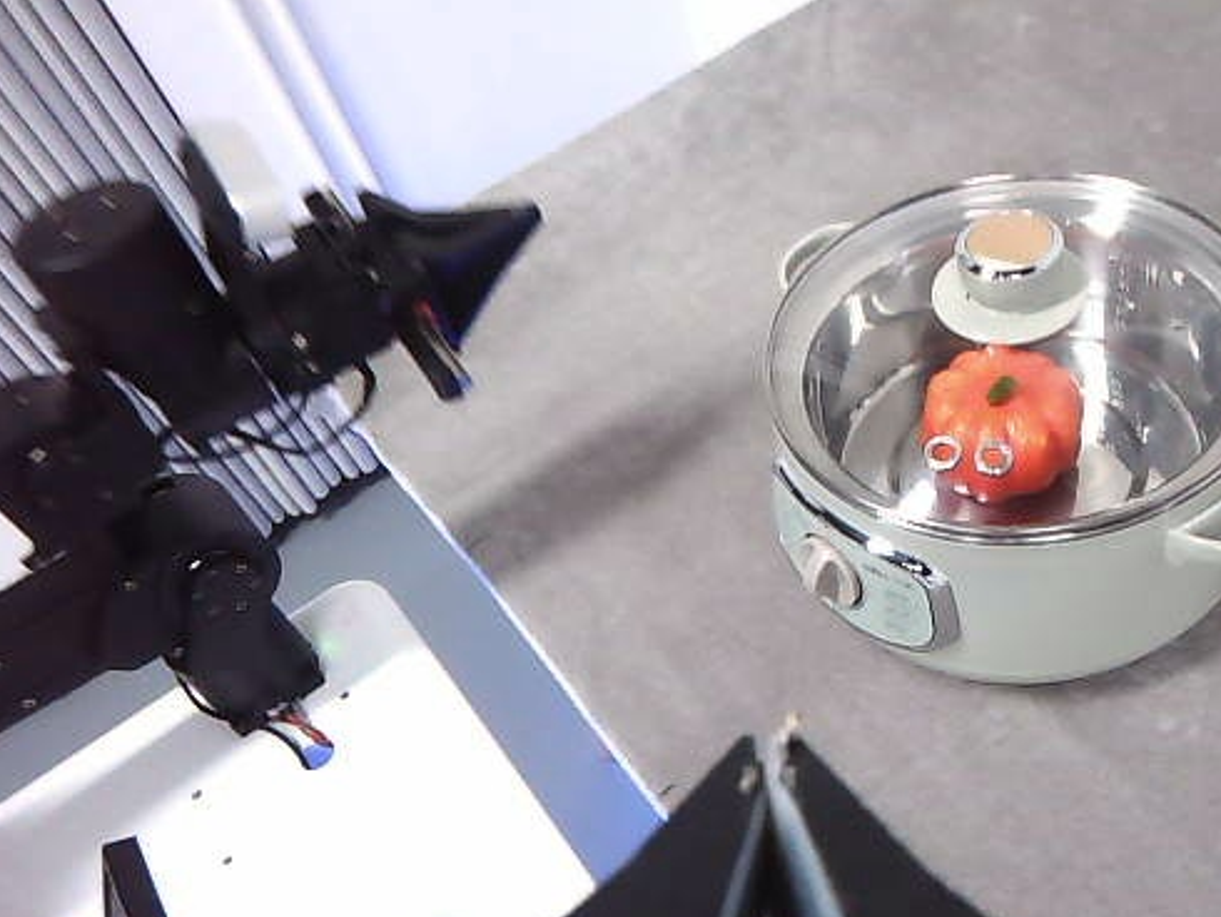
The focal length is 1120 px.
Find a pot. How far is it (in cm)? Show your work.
Position in the image: (1025, 464)
Edge pixels: (973, 181), (1088, 674)
Size in pixels = √((1088 − 973)² + (674 − 181)²) = 506 px
Actual size ≈ 26.6 cm
Distance from the camera = focal length × actual size / size in pixels = 1120 × 26.6 / 506 = 58.9 cm
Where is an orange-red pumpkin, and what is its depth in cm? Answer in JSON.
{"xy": [1000, 417], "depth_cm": 54.7}
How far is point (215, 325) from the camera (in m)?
0.459
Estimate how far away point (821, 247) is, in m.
0.635
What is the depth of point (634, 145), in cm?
92.7
